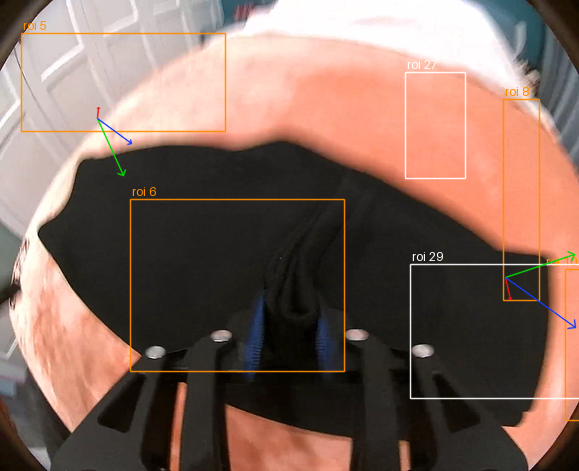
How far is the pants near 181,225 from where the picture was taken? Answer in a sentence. The z-distance from the camera to the pants near 181,225 is 17.8 centimeters.
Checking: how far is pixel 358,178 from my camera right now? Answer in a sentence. From the viewpoint of this photo, pixel 358,178 is 19.4 centimeters away.
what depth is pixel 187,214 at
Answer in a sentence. The distance from the camera to pixel 187,214 is 18.4 centimeters.
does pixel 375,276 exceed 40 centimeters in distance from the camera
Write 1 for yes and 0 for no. 0
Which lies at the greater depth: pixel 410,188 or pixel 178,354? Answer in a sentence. Of pixel 410,188 and pixel 178,354, the more distant from the viewpoint is pixel 410,188.
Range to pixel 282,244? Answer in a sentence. From where the picture was taken, pixel 282,244 is about 16.2 centimeters away.
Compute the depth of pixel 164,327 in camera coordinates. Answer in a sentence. The depth at pixel 164,327 is 13.4 centimeters.
